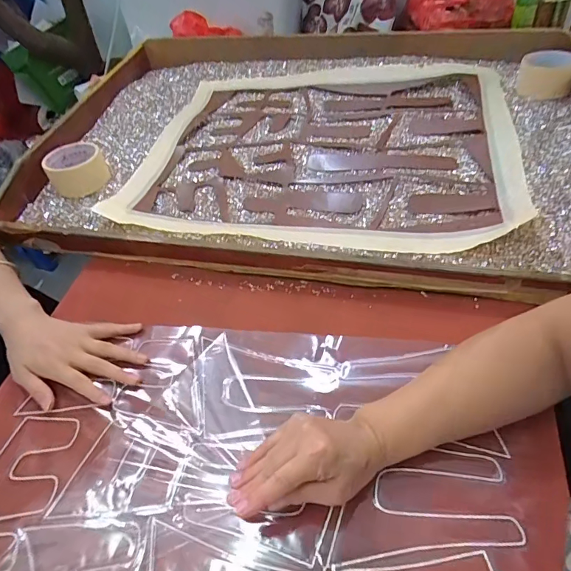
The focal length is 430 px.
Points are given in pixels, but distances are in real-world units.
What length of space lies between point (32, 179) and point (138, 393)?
0.474 meters

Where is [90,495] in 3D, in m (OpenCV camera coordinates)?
(-0.183, 0.197, 0.401)

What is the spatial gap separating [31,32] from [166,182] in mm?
870

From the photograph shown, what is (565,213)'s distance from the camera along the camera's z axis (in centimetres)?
55.5

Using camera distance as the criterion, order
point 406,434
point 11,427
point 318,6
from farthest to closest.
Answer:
1. point 318,6
2. point 11,427
3. point 406,434

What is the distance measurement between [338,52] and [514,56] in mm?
345

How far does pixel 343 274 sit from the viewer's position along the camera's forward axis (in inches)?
21.00

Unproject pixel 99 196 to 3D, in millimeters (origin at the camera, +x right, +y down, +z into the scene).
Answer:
(-305, -146, 704)

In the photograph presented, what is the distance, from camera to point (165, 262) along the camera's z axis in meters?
0.598

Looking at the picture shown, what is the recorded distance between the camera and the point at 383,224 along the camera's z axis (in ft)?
1.985

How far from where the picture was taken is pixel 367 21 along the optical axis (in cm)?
109.5

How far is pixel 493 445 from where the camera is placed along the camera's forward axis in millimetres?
404

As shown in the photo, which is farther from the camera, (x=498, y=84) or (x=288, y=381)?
(x=498, y=84)

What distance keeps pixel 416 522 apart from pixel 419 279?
0.260m

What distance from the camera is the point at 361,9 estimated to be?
1043 mm

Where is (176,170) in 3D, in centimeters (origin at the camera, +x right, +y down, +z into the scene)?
(-18.6, -19.8, 73.2)

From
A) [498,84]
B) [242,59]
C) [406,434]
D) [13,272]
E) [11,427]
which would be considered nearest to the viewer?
[406,434]

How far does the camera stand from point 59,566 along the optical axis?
0.369 metres

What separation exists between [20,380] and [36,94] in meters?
1.230

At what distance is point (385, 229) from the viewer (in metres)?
0.598

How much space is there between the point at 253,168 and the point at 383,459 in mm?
499

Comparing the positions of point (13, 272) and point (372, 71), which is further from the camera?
point (372, 71)

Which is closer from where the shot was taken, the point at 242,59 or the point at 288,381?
the point at 288,381
